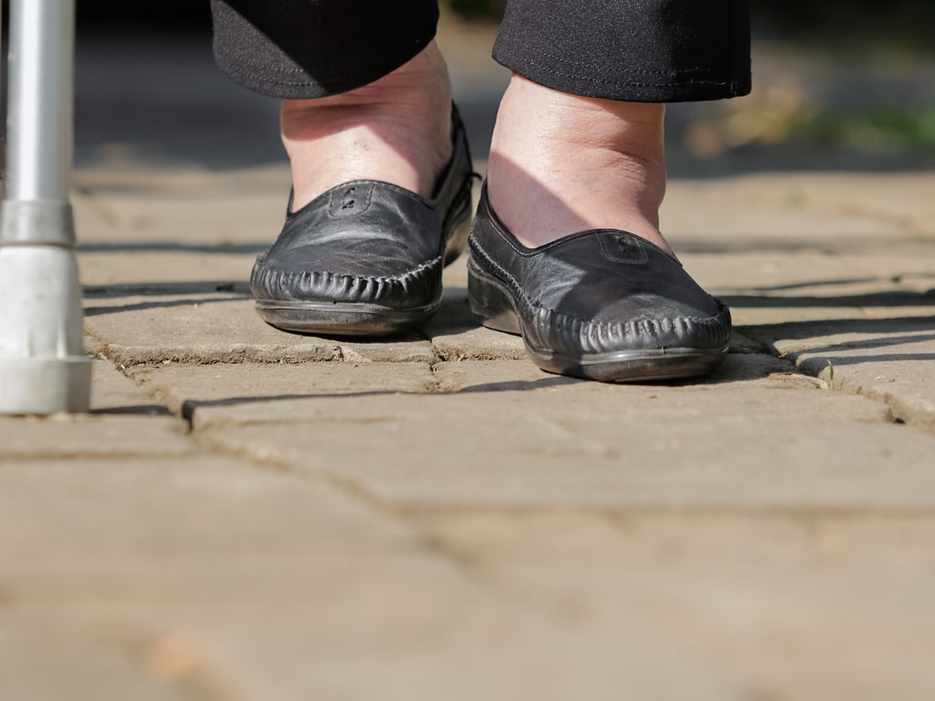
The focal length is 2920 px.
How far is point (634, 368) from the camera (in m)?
1.293
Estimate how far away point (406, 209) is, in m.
1.431
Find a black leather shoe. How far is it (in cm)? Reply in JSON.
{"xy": [595, 301], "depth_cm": 131.9}
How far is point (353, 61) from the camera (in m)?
1.424
